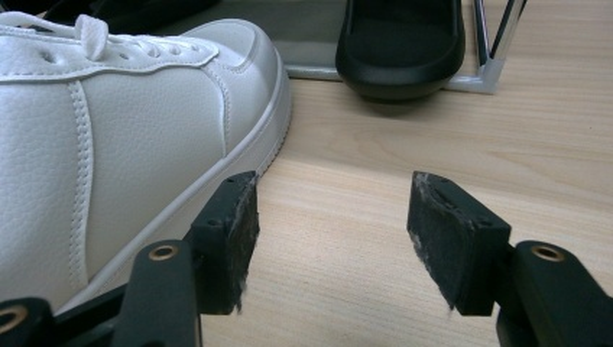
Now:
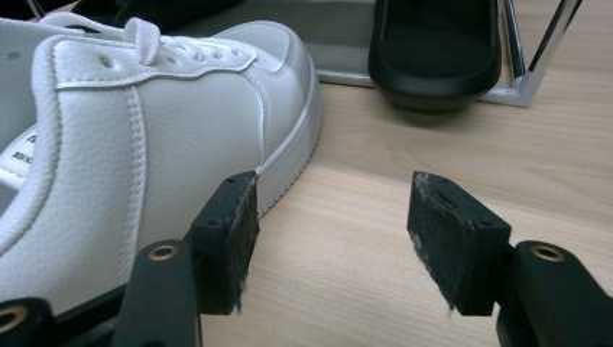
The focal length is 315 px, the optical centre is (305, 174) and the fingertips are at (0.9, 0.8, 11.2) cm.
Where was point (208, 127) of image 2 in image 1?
[163, 121]
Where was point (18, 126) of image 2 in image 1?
out of view
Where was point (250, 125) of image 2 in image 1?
[210, 118]
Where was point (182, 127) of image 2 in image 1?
[133, 121]
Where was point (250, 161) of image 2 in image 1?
[211, 154]
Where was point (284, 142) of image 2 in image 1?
[248, 135]
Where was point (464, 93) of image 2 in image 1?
[427, 80]
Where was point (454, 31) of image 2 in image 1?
[421, 22]
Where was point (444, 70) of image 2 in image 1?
[408, 59]
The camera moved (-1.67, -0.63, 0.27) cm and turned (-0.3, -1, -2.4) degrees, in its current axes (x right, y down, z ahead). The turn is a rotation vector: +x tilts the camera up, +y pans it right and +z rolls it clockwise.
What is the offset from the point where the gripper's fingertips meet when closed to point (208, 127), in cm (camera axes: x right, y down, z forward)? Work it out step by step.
Same point in image 1: (163, 121)
Lens distortion: small
With the camera's turn undone = (163, 121) rotated by (0.3, 1, 2.4) degrees = (172, 114)
Parallax in x = 172 - 208 = -36 px
Pixels from centre = 172 - 305 = -133 px
Depth = (focal length · move right - pixels from centre · move ahead) / parallax = (315 · (-1.67) - (-133) · 0.27) / (-36) = (-526.05 - (-35.91)) / (-36) = -490.14 / (-36) = 13.6 cm
Right of the camera = (x - centre x) · depth / focal length = (208 - 305) · 13.6 / 315 = -4.2 cm
Down from the camera = (y - centre y) · depth / focal length = (127 - 174) · 13.6 / 315 = -2.0 cm
Offset = (right, down, depth) - fingertips = (-4.2, -2.0, 13.6) - (0.9, 0.8, 11.2) = (-5.1, -2.8, 2.4) cm
Is that point where the fingertips would close? no
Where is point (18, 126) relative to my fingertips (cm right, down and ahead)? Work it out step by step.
Same point in image 1: out of view, so can't triangulate
Estimated depth ≈ 12.7 cm
Right of the camera = (x - centre x) · depth / focal length = (18 - 305) · 12.7 / 315 = -11.6 cm
Down from the camera = (y - centre y) · depth / focal length = (126 - 174) · 12.7 / 315 = -1.9 cm
Offset = (right, down, depth) - fingertips = (-11.6, -1.9, 12.7) - (0.9, 0.8, 11.2) = (-12.5, -2.7, 1.5) cm
Is that point where the fingertips would close? no
